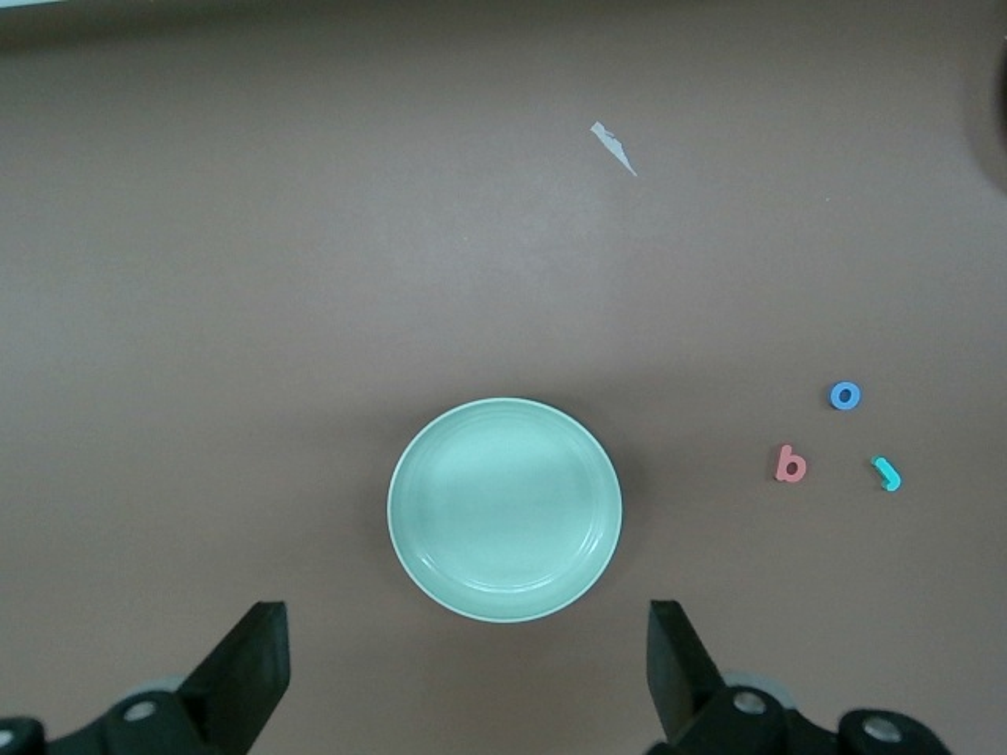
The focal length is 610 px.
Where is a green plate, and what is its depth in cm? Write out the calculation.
Location: (505, 499)
Opposite edges: (389, 510), (620, 510)
Apparent size = 620 − 389 = 231 px
Real size ≈ 19.6 cm
Distance from the camera = focal length × real size ÷ apparent size = 610 × 19.6 ÷ 231 = 51.8 cm
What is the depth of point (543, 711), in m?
0.565
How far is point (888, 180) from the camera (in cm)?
50.2
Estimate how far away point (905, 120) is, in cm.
49.6
